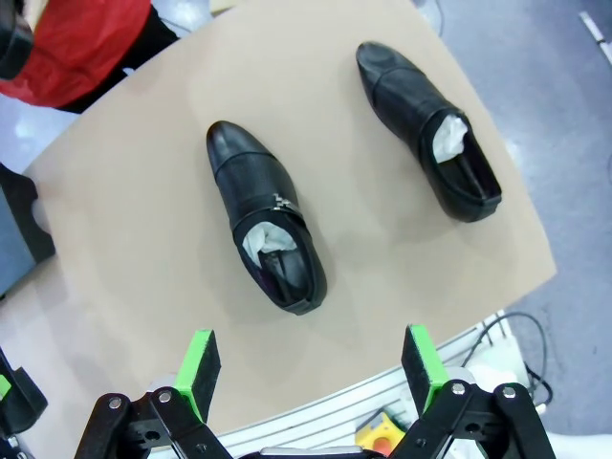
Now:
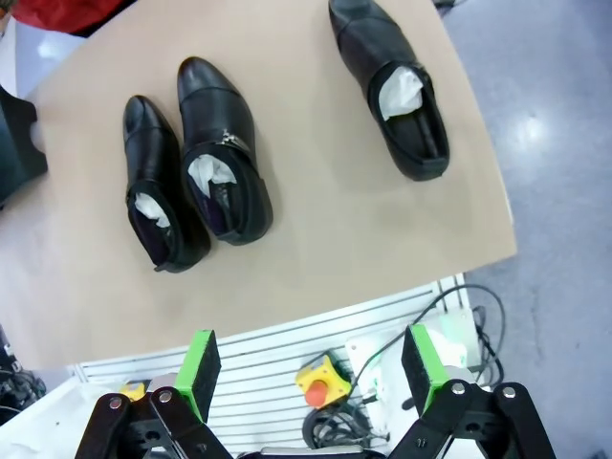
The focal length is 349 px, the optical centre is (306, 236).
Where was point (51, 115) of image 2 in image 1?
[53, 191]
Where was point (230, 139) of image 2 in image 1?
[285, 203]
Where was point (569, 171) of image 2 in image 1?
[558, 189]
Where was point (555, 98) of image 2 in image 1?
[533, 121]
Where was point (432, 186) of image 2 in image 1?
[478, 227]
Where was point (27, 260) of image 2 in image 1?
[38, 352]
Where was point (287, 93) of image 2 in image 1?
[324, 152]
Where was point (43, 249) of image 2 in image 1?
[57, 339]
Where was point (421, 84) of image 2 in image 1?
[466, 129]
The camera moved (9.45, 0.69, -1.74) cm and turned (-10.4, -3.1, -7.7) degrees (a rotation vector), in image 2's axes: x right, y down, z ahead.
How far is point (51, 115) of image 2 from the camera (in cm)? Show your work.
Match in image 1: (53, 191)
Lens distortion: too large to triangulate
Depth ≈ 52.8 cm
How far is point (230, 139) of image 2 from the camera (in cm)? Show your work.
Match in image 1: (285, 203)
Lens distortion: small
Without the rotation = (285, 203) rotated by (10.4, 3.1, 7.7) degrees = (313, 136)
Disparity in x = 313 - 230 = 83 px
Pixels from centre = 313 - 306 = 7 px
Depth = (focal length * move right - pixels from centre * move ahead) / disparity = (349 * 9.45 - 7 * (-1.74)) / 83 = (3298.05 - (-12.18)) / 83 = 3310.23 / 83 = 39.9 cm
